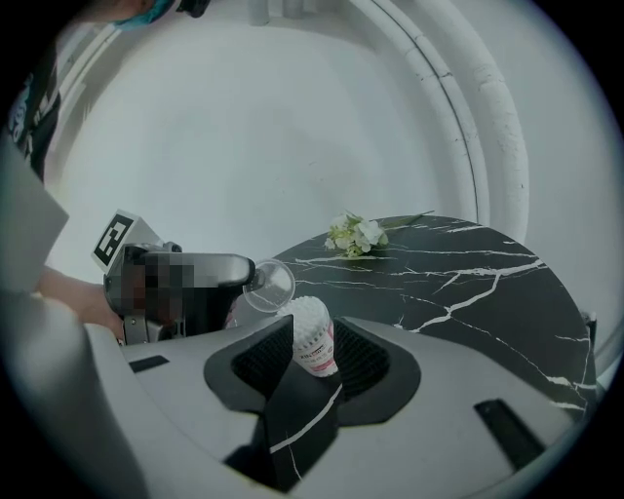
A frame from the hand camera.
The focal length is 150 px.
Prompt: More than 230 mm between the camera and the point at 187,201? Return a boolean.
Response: true

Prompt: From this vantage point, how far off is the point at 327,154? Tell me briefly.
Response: Around 540 mm.

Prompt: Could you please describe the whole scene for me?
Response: A gripper's jaws are around a small white item with pink markings, near a dark table with white marble-like veins. Some white flowers lie on the table, and another mechanical device with a black-and-white square marker is at the left. The floor and walls behind are pale.

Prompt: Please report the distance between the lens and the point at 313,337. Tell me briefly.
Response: The camera is 105 mm from the point at 313,337.

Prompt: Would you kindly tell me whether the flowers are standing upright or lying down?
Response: The flowers are lying down.

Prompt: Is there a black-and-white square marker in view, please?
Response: Yes, there is a black-and-white square marker on the left side.

